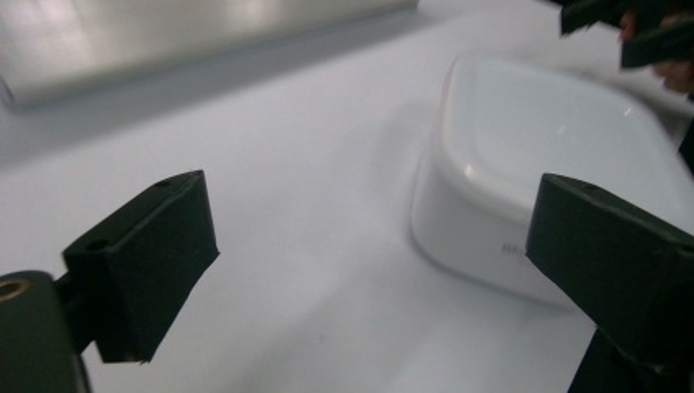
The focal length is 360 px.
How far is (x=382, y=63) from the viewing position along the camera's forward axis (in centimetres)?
33.5

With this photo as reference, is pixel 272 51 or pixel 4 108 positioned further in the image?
pixel 272 51

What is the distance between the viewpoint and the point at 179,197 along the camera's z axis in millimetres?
84

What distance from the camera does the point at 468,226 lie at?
0.167m

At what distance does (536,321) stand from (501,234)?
53 mm

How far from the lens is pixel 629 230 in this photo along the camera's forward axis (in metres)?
0.067

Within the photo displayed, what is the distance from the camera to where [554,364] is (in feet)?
0.533

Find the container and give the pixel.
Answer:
[524, 154]

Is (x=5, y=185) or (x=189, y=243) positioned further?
(x=5, y=185)

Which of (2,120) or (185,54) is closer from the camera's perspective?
(2,120)

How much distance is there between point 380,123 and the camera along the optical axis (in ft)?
0.879

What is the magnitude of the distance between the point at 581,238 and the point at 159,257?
0.301 feet

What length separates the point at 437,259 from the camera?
0.189m

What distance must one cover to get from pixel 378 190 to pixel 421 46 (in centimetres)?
22.9

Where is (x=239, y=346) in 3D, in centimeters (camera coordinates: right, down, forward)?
(-4.3, 6.0, 14.3)

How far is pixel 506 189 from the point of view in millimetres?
151

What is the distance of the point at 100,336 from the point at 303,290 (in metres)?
0.103

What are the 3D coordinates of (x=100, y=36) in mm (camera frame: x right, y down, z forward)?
(-174, -113, 249)
